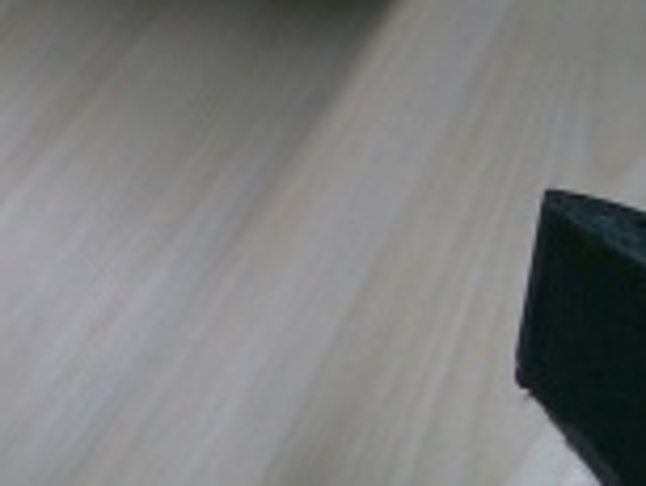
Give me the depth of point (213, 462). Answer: 182 millimeters.
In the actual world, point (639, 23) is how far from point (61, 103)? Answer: 153 millimeters.
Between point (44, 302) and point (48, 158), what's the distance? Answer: 40 millimeters.
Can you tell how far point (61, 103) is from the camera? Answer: 225 millimeters.
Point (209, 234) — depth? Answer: 209 millimeters.
